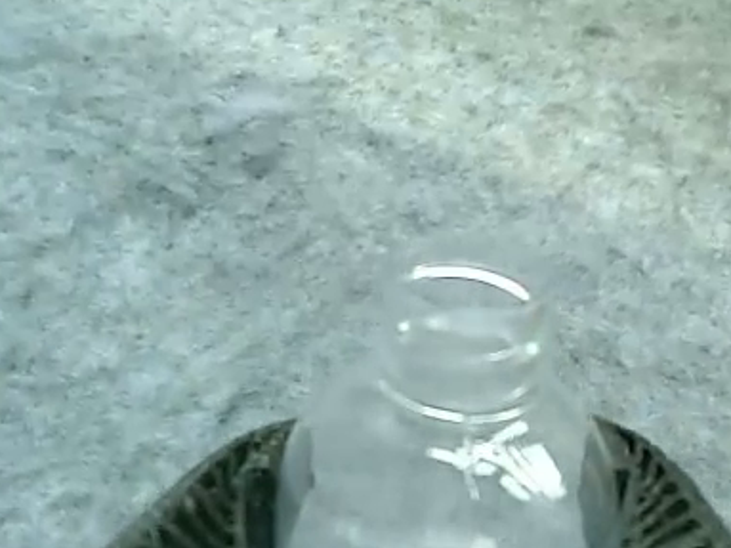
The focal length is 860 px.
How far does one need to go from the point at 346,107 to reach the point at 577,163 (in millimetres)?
63

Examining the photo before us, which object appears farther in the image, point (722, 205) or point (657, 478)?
point (722, 205)

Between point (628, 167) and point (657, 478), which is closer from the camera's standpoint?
point (657, 478)

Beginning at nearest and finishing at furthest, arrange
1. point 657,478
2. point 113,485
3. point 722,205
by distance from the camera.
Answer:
point 657,478
point 113,485
point 722,205

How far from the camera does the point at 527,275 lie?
0.207m

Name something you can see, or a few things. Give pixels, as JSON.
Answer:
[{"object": "clear bottle", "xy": [455, 478]}]

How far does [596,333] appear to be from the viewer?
19.9 cm

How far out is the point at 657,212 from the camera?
0.701 feet

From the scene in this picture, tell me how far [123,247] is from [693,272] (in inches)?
5.48

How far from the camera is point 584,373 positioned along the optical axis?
0.195 m

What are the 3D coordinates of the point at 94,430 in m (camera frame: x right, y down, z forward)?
(-0.059, 0.034, 0.194)

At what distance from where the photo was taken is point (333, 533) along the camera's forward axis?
0.120 metres

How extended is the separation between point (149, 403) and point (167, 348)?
1.3 centimetres

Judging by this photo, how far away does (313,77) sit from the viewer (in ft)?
0.774

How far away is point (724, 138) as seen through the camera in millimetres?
223

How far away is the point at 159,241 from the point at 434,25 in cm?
9.8

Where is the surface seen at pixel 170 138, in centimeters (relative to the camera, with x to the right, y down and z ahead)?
(-5.0, -3.5, 22.8)

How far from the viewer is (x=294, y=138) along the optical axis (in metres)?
0.227
